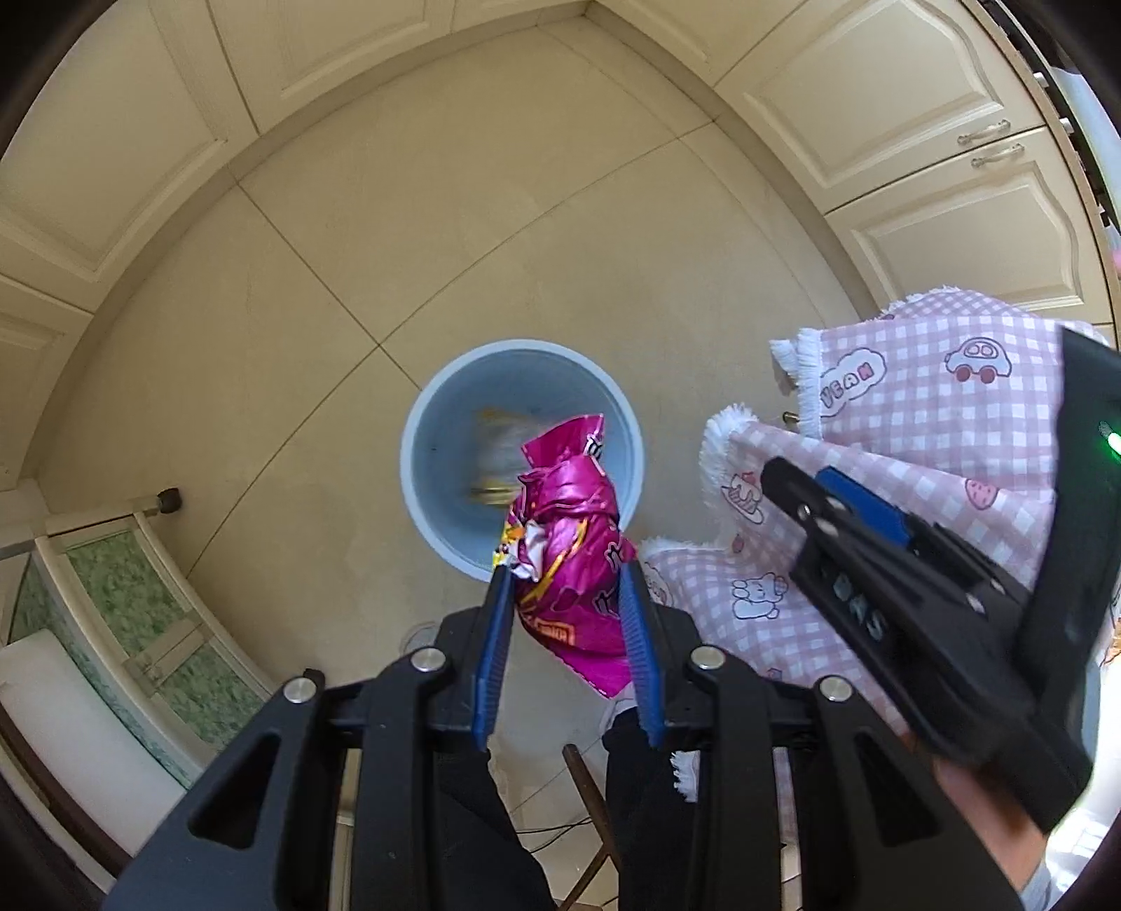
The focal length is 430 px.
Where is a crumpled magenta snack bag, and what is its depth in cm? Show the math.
Pixel: (572, 553)
Opposite edges: (515, 575), (633, 548)
Size in pixels = √((633 - 515)² + (575 - 548)²) = 121 px
Physical size ≈ 3.5 cm
Depth = focal length × physical size / size in pixels = 430 × 3.5 / 121 = 12.4 cm
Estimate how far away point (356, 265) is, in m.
0.578
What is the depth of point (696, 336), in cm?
75.2
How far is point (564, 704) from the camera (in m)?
0.714
